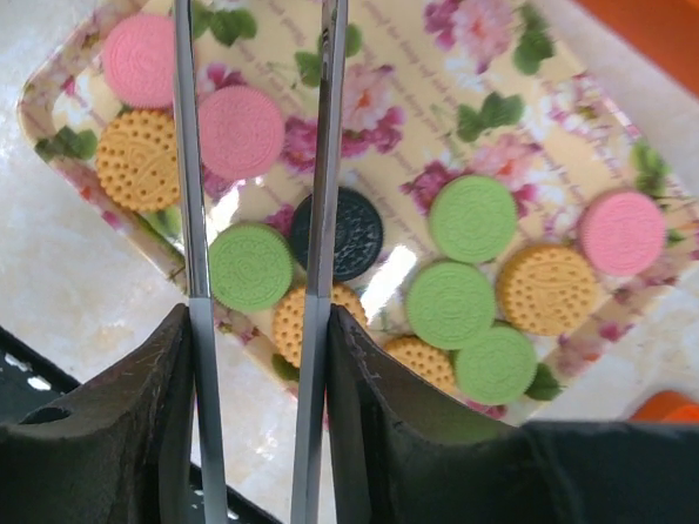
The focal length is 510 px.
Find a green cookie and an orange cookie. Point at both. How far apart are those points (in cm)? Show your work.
Green cookie: at (475, 212), depth ≈ 25.4 cm
Orange cookie: at (548, 286), depth ≈ 25.7 cm
Difference across the image ≈ 5.4 cm
Depth difference = 25.7 - 25.4 = 0.3 cm
Distance = √(difference across the image² + depth difference²) = √(5.4² + 0.3²) = 5.4 cm
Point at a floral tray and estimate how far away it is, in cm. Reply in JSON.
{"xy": [475, 100], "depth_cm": 25.3}
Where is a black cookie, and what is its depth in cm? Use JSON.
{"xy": [357, 217], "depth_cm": 25.2}
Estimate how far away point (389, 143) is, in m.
0.25
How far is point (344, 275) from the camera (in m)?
0.25
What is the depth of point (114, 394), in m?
0.08
